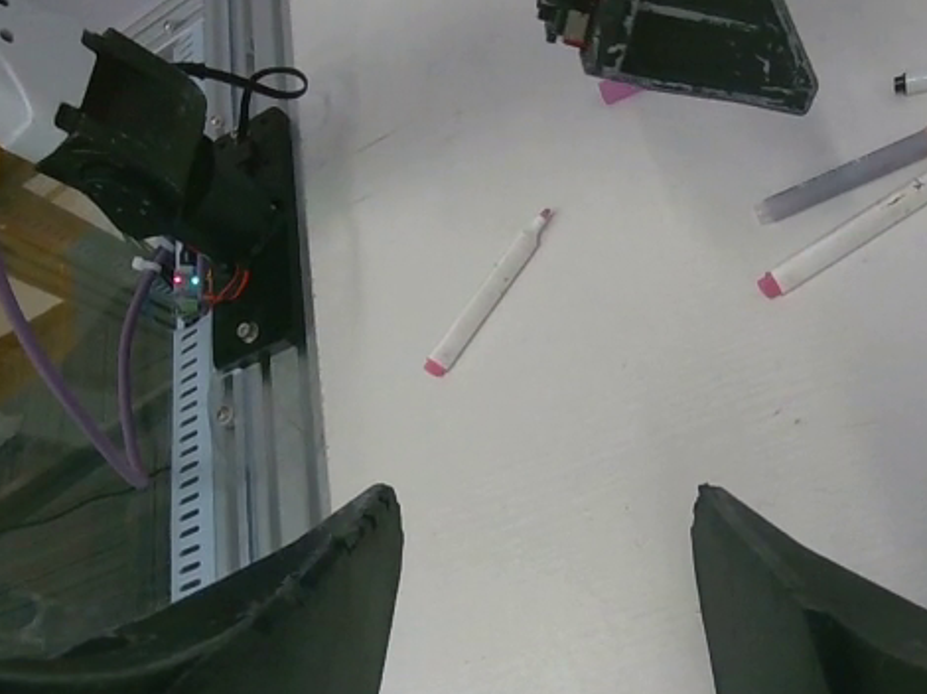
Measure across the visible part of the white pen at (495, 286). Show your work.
Real size ≈ 11.1 cm
Edge pixels: (432, 373), (551, 210)
Size in the image = √((551 − 432)² + (373 − 210)²) = 202 px
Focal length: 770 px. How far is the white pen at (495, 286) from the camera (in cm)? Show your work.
Depth = focal length × real size / size in the image = 770 × 11.1 / 202 = 42.3 cm
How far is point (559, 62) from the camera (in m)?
0.462
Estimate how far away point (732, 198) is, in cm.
38.4
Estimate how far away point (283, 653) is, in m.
0.083
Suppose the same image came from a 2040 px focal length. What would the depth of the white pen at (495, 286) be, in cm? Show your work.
Depth = focal length × real size / size in the image = 2040 × 11.1 / 202 = 112.1 cm
